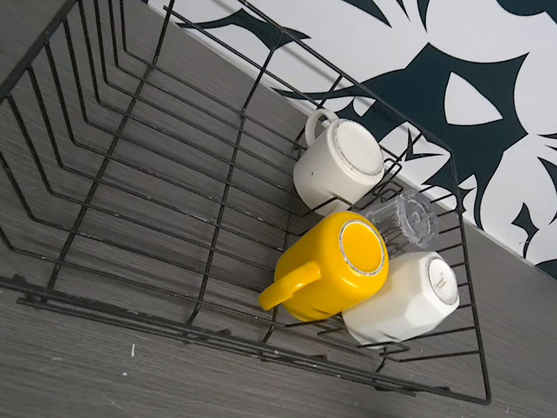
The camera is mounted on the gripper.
Query: gripper aperture needed for the yellow mug near (333,268), in inches?
Result: 2.9 in
Query: Estimate the white mug near (340,164)'s real width, not how big it looks in the image. In inches, please.
Result: 3.7 in
Query: Can you measure the white mug near (340,164) to the yellow mug near (333,268), in inches?
Result: 5.2 in
Query: which is deeper the dish rack near (108,197) or the white mug near (340,164)
Result: The white mug
